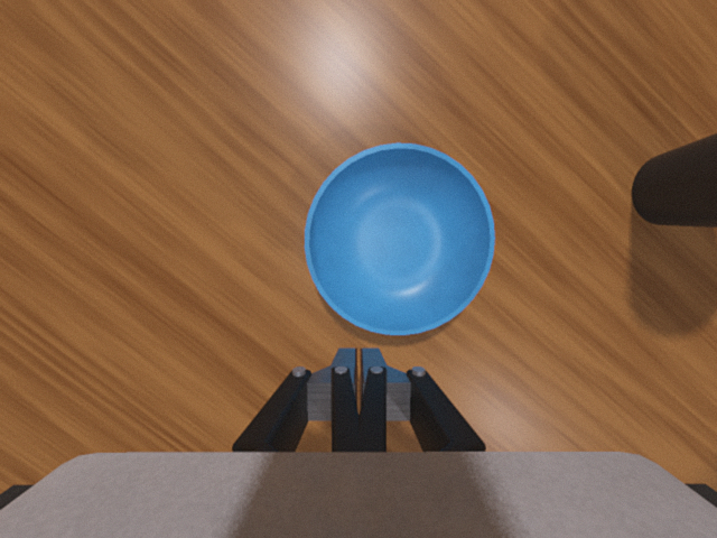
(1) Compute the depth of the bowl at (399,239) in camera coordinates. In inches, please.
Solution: 7.5
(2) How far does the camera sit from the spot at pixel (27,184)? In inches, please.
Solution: 7.3
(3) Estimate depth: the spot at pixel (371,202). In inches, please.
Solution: 7.4
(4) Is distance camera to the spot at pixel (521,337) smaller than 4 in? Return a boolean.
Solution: False
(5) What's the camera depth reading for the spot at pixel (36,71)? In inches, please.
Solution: 7.1
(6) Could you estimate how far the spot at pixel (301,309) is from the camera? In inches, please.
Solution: 7.8
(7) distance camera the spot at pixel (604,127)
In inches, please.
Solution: 7.5
